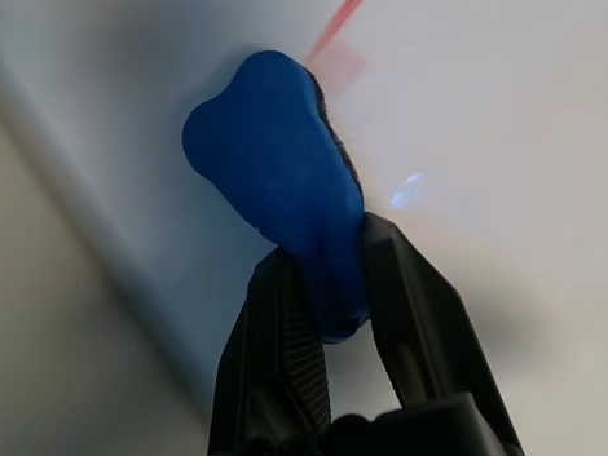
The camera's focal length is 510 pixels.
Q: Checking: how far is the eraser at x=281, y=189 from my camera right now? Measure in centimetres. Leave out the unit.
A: 12.3
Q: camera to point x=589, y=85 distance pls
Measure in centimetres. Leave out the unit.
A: 11.7
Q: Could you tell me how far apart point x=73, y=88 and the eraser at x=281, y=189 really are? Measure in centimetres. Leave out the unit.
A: 8.7
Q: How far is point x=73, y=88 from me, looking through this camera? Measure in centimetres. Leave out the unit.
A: 16.3
